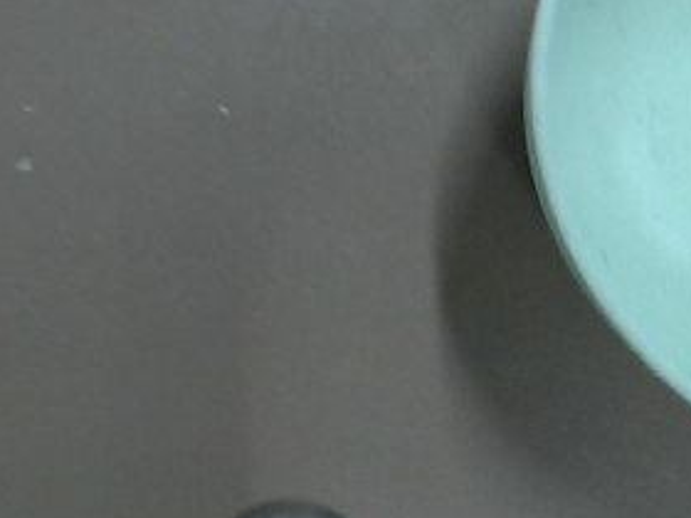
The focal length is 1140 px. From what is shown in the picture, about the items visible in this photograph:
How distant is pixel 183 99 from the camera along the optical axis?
254 millimetres

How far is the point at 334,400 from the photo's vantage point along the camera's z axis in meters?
0.26

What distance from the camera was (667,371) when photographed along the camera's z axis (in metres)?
0.20

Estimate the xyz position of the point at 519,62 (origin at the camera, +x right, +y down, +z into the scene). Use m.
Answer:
(0.039, -0.044, 0.261)

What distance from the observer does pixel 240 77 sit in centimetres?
25.5

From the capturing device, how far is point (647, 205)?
0.847ft

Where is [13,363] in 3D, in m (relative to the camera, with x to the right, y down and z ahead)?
(-0.073, 0.024, 0.250)

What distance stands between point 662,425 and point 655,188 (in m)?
0.05

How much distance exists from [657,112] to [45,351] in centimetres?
14.5

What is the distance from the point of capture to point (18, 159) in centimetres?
25.0

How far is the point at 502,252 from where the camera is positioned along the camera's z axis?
261mm

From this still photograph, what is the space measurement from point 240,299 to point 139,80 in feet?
0.18

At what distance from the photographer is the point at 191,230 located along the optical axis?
25.4cm

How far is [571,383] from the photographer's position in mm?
263

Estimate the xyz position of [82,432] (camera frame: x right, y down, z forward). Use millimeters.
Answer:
(-58, 38, 251)

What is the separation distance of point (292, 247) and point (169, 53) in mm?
52

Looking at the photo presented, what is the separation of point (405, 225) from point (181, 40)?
6.6 cm

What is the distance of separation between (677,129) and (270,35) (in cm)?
9.2
